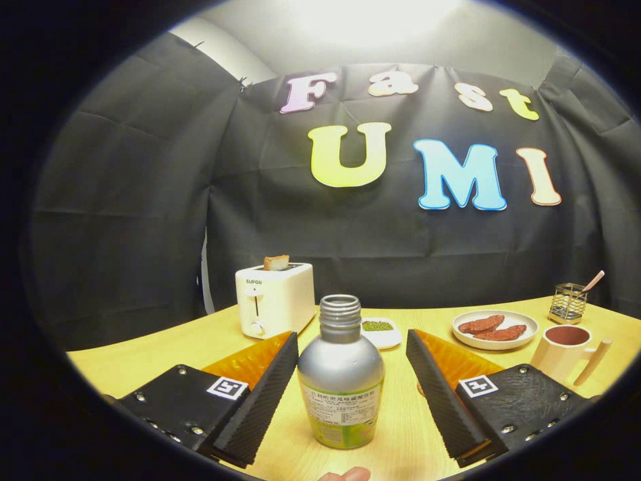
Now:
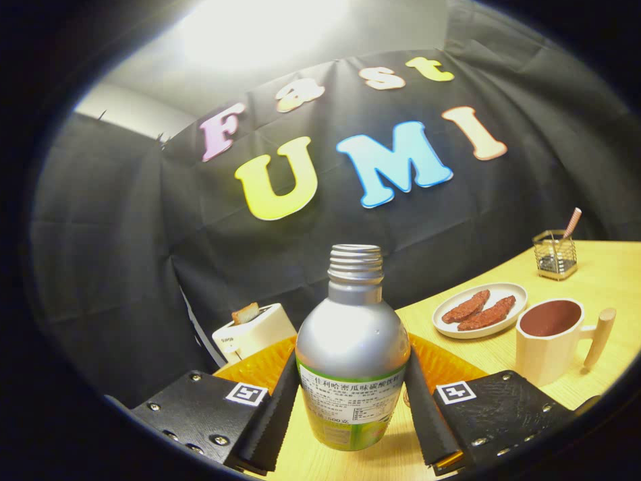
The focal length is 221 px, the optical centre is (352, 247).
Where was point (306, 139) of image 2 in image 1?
[387, 126]
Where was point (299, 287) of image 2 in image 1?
[329, 257]
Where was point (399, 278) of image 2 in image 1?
[425, 282]
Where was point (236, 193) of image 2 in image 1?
[303, 150]
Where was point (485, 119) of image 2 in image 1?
[552, 167]
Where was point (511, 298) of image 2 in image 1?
[523, 326]
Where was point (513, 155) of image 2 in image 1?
[563, 209]
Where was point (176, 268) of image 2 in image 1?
[210, 199]
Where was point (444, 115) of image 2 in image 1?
[518, 150]
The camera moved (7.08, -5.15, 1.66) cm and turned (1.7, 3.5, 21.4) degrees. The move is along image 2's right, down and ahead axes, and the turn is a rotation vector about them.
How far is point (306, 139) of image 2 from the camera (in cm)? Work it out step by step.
Match in image 1: (387, 126)
Lens distortion: too large to triangulate
Estimated depth ≈ 69.7 cm
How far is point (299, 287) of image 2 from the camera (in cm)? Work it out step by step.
Match in image 1: (329, 257)
Lens distortion: too large to triangulate
Estimated depth ≈ 70.5 cm
